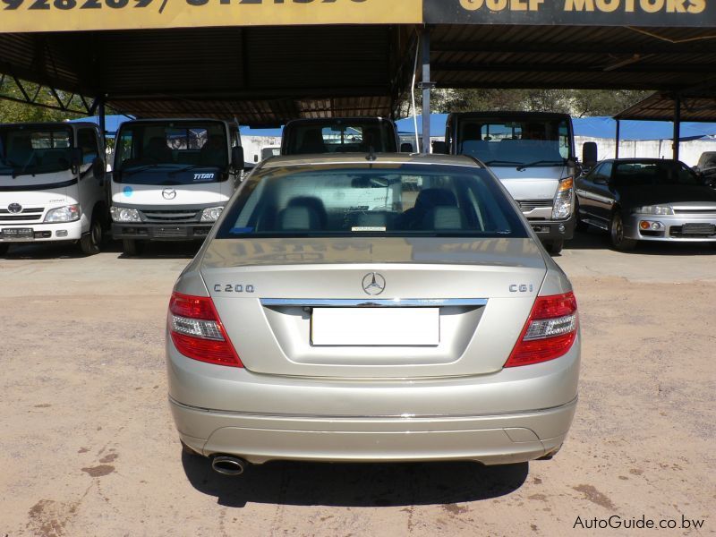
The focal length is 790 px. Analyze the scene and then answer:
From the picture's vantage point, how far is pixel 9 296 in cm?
889

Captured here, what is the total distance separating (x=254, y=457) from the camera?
3.15m

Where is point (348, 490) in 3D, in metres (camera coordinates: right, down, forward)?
(-0.04, 1.04, 3.70)

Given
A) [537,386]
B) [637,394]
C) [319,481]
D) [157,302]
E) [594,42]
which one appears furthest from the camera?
[594,42]

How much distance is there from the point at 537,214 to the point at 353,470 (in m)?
8.31

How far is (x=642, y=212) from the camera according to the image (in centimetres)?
1224

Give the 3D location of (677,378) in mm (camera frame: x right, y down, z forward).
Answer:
(2215, 761, 5500)

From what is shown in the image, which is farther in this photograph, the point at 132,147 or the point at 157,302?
the point at 132,147

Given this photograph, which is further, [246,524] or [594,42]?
[594,42]

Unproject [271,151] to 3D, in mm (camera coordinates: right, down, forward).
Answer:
(-2262, -3059, 20750)

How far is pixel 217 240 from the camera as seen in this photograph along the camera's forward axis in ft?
12.3

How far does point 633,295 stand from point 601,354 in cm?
283

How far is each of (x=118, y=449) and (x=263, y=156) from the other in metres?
17.6

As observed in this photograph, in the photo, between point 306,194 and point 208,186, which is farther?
point 208,186

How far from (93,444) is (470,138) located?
908 centimetres

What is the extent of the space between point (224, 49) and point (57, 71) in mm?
4071

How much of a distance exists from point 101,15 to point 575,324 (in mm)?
9229

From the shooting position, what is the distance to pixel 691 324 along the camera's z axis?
23.7 feet

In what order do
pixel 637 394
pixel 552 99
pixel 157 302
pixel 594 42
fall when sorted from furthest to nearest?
1. pixel 552 99
2. pixel 594 42
3. pixel 157 302
4. pixel 637 394

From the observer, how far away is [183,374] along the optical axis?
321cm

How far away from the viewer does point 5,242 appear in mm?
11789

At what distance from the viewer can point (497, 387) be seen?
3059 mm

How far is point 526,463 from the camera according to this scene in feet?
13.2
